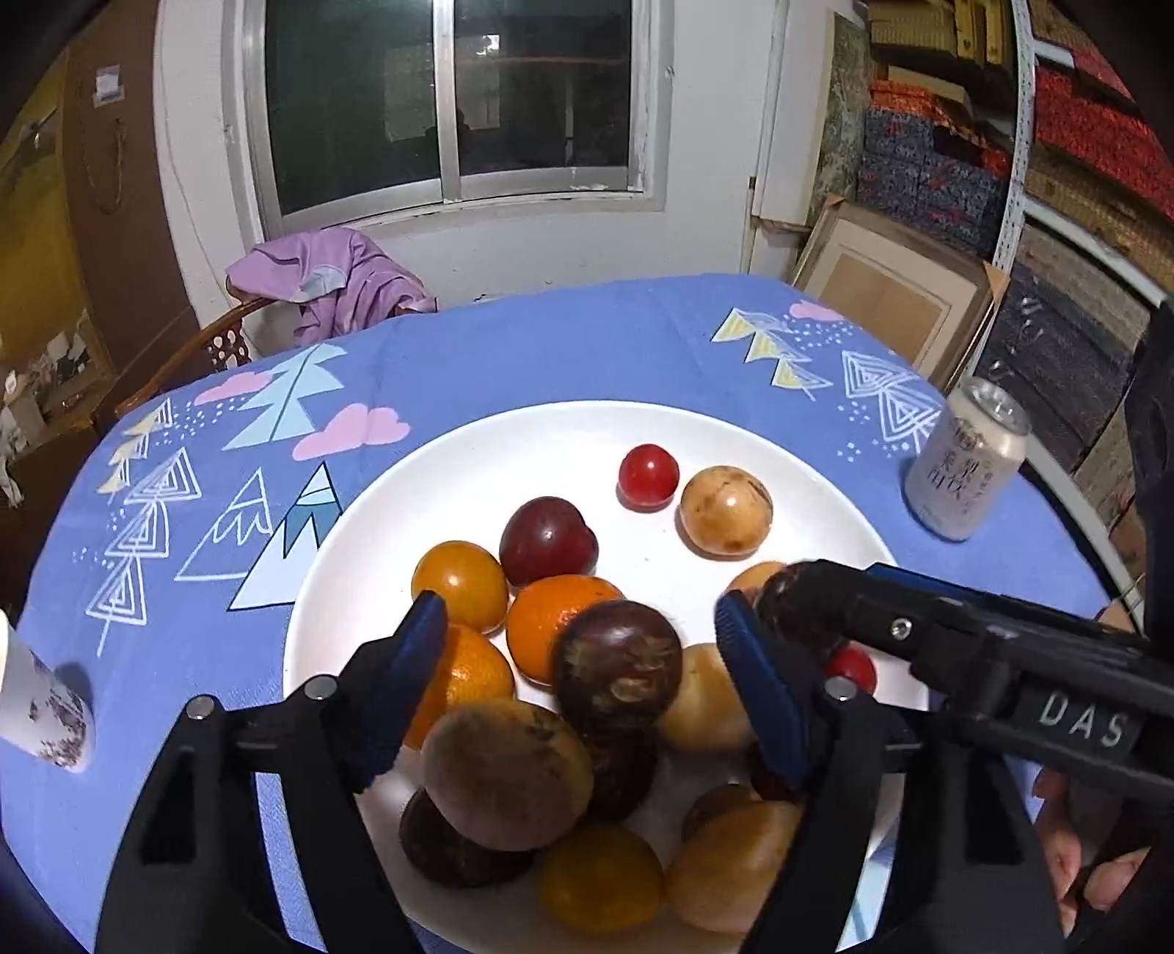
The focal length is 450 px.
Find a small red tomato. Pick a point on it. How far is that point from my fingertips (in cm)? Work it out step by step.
Where the fingertips would meet: pixel (579, 601), depth ≈ 13.1 cm
Small red tomato: pixel (648, 475), depth ≈ 21.3 cm
Ahead = object depth - fingertip depth = 21.3 - 13.1 = 8.2 cm
Right of the fingertips ≈ 3.3 cm
Down from the fingertips ≈ -3.8 cm
Distance = √(ahead² + right² + down²) = √(8.2² + 3.3² + (-3.8)²) = 9.6 cm
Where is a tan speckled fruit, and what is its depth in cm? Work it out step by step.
Position in the image: (725, 511)
Opposite edges: (721, 559), (729, 466)
Span in the image = √((729 - 721)² + (559 - 466)²) = 93 px
Actual span ≈ 4.2 cm
Distance = focal length · actual span / span in the image = 450 · 4.2 / 93 = 20.3 cm
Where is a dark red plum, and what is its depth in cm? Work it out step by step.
Position in the image: (547, 541)
Opposite edges: (499, 549), (591, 530)
Span in the image = √((591 - 499)² + (549 - 530)²) = 94 px
Actual span ≈ 3.7 cm
Distance = focal length · actual span / span in the image = 450 · 3.7 / 94 = 17.7 cm
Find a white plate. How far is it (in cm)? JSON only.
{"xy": [456, 470], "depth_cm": 21.6}
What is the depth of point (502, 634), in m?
0.176
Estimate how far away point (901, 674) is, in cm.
13.5
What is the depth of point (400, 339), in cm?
35.8
